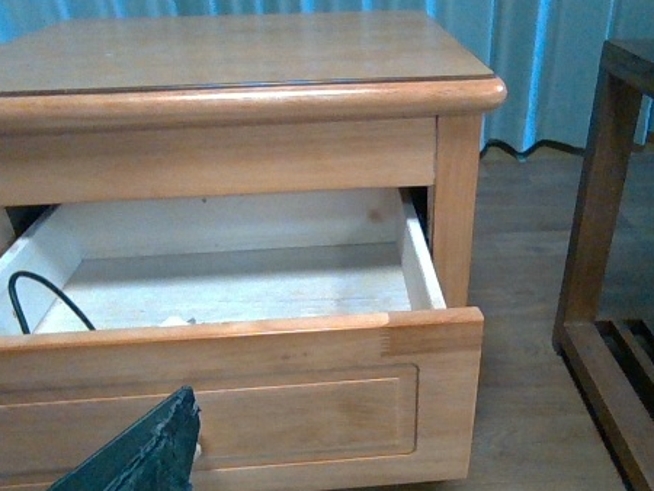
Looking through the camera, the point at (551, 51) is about 164.9 cm away.
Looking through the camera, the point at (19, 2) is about 149.9 cm away.
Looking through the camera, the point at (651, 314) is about 99.0 cm away.
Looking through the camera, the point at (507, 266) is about 112.6 cm away.
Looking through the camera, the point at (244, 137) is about 45.5 cm away.
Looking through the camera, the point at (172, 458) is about 9.2 cm away.
